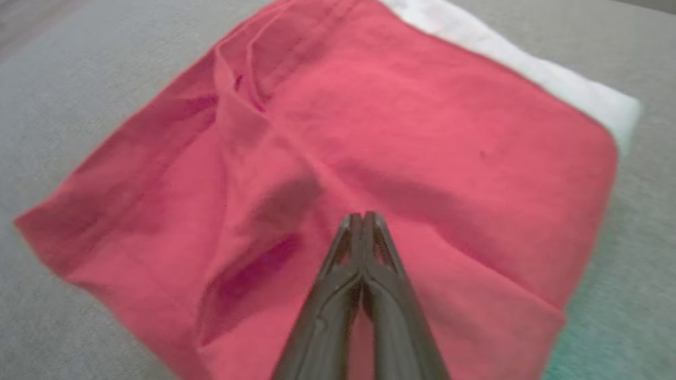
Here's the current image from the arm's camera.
Q: How far from the camera would you say the spot at pixel column 614, row 378 is, in cm? A rough figure will do.
A: ~10 cm.
Q: So how far is the spot at pixel column 588, row 350 from the spot at pixel column 614, row 378, in cm? A rough figure will do.
A: ~1 cm.
Q: Camera distance of the spot at pixel column 575, row 64, in cm? A rough figure will do.
A: ~19 cm.
Q: Where along the depth axis is the spot at pixel column 667, row 35, counting from the camera, in cm? A rough figure will do.
A: ~20 cm.
Q: how far away is the spot at pixel column 52, row 59 from the spot at pixel column 575, row 64
Give it in cm. A rough figure will do.
A: ~45 cm.
